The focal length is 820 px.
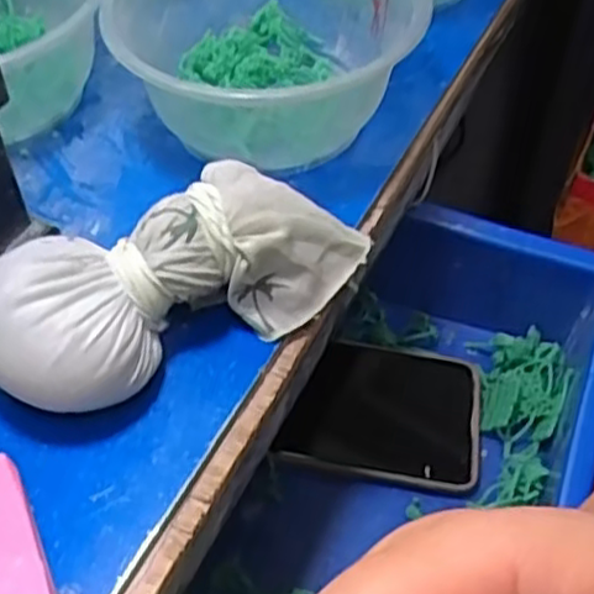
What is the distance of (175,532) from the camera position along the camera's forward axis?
0.868 ft

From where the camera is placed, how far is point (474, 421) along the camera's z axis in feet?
1.459

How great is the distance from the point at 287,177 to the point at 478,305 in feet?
0.510

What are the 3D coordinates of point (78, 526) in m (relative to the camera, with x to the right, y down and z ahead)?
(-0.071, 0.075, 0.261)

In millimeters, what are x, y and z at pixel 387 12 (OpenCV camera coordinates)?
(41, -129, 383)

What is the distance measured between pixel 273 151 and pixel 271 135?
1.1 cm

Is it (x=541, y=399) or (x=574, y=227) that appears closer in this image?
(x=541, y=399)

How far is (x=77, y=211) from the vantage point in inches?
13.88

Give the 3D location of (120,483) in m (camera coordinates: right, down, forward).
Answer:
(-0.059, 0.063, 0.270)

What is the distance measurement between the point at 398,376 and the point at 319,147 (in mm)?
158

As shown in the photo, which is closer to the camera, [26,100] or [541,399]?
[26,100]

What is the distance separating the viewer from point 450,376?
459 millimetres

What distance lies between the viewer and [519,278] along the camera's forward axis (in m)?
0.442

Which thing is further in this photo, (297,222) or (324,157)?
(324,157)

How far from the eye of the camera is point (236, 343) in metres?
0.306

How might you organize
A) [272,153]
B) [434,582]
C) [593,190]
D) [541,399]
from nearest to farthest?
[434,582]
[272,153]
[541,399]
[593,190]

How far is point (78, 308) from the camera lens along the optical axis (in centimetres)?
26.3

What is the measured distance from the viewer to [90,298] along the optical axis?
267 millimetres

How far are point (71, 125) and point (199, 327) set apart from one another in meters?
0.143

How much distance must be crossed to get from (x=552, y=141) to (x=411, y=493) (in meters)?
0.915

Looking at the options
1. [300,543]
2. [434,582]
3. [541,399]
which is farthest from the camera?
[541,399]

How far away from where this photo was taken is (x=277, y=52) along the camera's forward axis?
39.9cm

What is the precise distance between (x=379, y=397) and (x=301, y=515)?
92 mm
